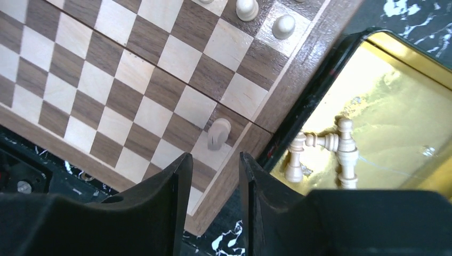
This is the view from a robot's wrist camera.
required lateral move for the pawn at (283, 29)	Right
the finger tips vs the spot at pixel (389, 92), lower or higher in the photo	Lower
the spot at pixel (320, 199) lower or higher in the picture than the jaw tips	Lower
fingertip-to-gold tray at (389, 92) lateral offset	Right: 0.15 meters
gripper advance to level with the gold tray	0.06 meters
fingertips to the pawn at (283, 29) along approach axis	0.06 meters
